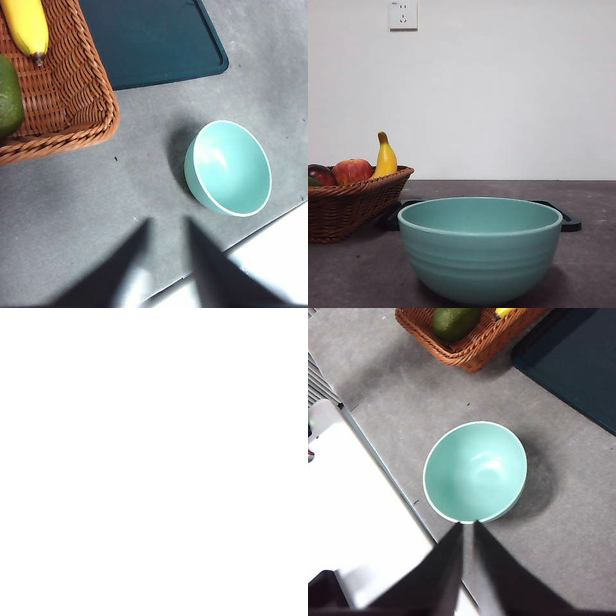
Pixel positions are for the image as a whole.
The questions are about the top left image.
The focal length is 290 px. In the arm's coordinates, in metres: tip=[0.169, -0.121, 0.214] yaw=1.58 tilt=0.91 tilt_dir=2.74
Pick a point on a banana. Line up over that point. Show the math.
Banana: pixel (27, 25)
Going straight down, the gripper lands at: (78, 264)
Error right in the picture ≈ -0.088 m
Error up in the picture ≈ 0.212 m
Picture right, in the arm's axes = (cos(yaw), sin(yaw)) = (cos(1.58), sin(1.58)) = (-0.009, 1.000)
Picture up, in the arm's axes = (-sin(yaw), cos(yaw)) = (-1.000, -0.009)
Move = error right × picture right + error up × picture up = -0.088 × (-0.009, 1.000) + 0.212 × (-1.000, -0.009) = (-0.211, -0.090) m
Target = tip + move = (0.169, -0.121) + (-0.211, -0.090) = (-0.042, -0.211) m
Distance to move = √((-0.211)² + (-0.090)²) = 0.229 m
Lined up to begin with (within 0.02 m)? 0.229 ≥ 0.02, so no
